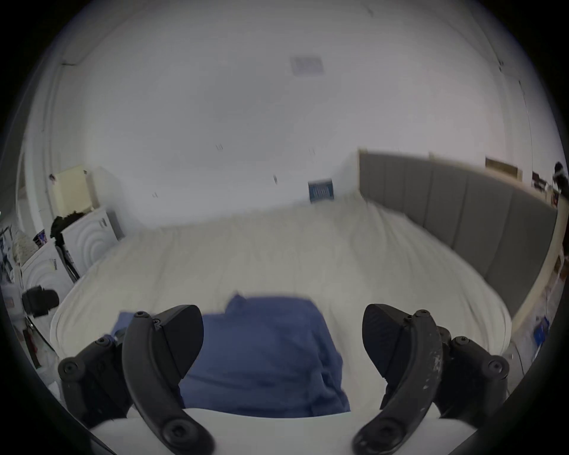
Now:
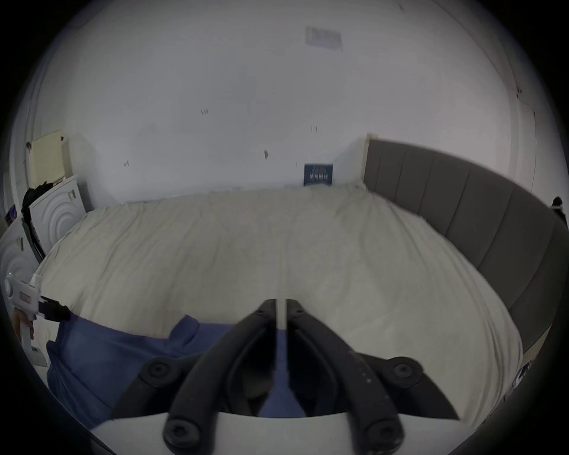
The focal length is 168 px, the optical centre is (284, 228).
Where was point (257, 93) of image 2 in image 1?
[260, 129]
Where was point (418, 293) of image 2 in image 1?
[393, 269]
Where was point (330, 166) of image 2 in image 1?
[330, 181]
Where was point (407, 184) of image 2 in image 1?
[390, 188]
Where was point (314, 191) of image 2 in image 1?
[318, 206]
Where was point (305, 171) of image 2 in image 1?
[309, 189]
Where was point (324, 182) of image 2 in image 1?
[327, 197]
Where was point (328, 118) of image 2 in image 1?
[322, 142]
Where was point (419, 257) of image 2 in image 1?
[397, 245]
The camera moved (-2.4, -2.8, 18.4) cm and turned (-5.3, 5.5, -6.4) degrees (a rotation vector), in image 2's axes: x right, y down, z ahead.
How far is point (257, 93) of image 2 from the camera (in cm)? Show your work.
Match in image 1: (260, 129)
Lens distortion: too large to triangulate
Estimated depth ≈ 70.8 cm
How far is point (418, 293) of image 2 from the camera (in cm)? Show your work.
Match in image 1: (393, 269)
Lens distortion: too large to triangulate
Estimated depth ≈ 26.7 cm
